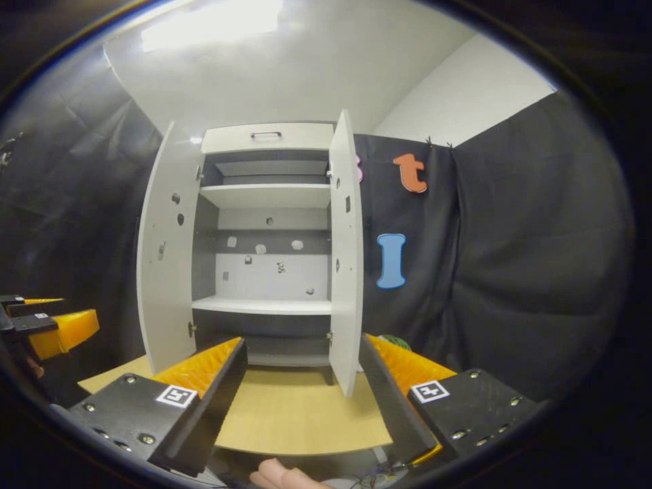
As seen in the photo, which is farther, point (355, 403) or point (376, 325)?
point (376, 325)

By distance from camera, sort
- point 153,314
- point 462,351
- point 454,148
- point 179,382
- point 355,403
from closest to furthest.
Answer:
1. point 179,382
2. point 153,314
3. point 355,403
4. point 462,351
5. point 454,148

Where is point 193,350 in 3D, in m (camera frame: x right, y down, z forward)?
(-0.434, 0.407, 0.551)

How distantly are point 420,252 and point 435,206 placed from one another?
310 mm

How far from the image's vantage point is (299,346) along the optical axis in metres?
0.826

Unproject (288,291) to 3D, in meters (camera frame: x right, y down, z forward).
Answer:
(-0.163, 0.241, 0.942)

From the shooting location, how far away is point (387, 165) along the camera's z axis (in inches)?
45.16

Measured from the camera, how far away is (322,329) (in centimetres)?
97.7

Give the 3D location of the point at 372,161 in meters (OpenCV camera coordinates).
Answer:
(0.277, -0.538, 1.148)

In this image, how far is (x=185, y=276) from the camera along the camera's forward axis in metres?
0.565

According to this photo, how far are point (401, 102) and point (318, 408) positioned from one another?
10.201 feet

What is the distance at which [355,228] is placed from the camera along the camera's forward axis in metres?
0.440

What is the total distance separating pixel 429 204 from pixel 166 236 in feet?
4.075

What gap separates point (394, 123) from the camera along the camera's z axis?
2178 mm

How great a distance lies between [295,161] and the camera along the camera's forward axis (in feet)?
2.740

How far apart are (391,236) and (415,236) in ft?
0.469

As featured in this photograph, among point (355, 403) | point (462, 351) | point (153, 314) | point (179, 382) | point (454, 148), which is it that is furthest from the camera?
point (454, 148)

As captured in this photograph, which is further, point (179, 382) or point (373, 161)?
point (373, 161)

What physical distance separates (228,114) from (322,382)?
297.5cm

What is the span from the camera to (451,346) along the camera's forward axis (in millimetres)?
997

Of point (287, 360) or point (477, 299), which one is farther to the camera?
point (477, 299)

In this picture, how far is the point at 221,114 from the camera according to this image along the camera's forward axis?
1.970m

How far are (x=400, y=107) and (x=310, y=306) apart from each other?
268.0 centimetres
